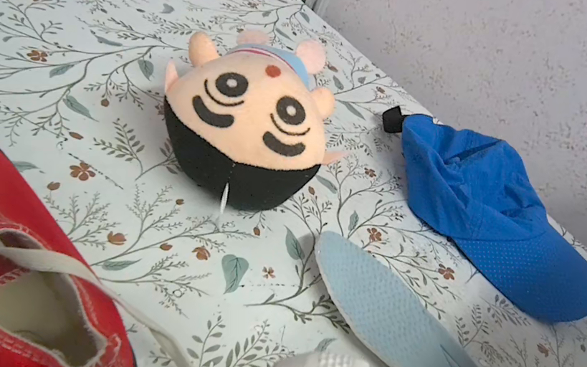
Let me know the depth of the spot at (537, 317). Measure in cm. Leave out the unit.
44.5
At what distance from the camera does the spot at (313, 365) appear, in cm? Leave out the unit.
8.8
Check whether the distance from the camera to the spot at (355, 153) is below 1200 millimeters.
Yes
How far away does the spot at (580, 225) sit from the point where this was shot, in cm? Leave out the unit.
66.1
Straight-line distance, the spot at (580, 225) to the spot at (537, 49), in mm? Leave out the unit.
243
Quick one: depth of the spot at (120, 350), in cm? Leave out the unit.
19.9
